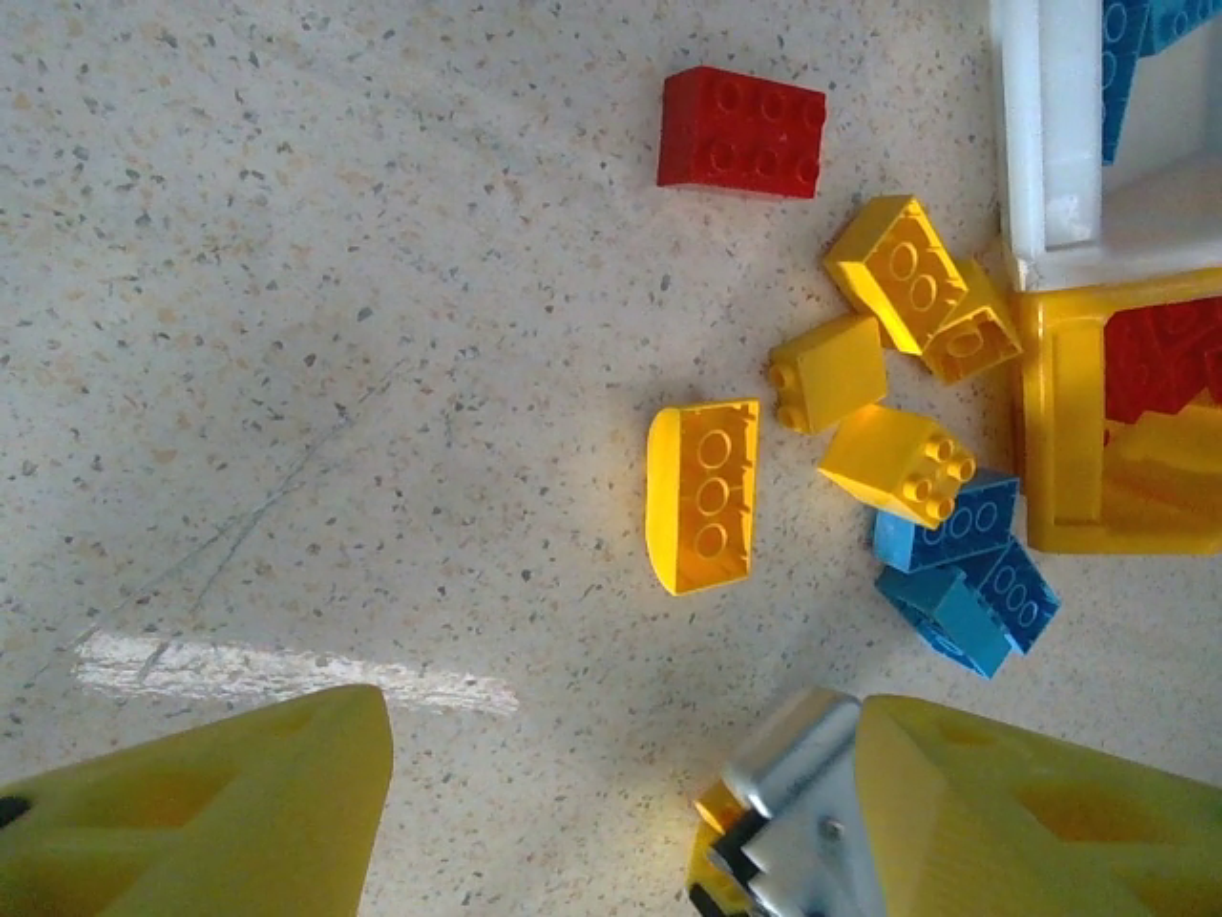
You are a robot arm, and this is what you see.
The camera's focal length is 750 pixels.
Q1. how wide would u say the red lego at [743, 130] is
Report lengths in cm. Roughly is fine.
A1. About 3 centimeters.

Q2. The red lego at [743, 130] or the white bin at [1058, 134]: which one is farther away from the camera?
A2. The white bin.

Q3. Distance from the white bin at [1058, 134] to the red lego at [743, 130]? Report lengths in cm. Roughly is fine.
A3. About 12 centimeters.

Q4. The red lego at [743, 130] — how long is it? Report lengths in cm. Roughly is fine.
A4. About 5 centimeters.

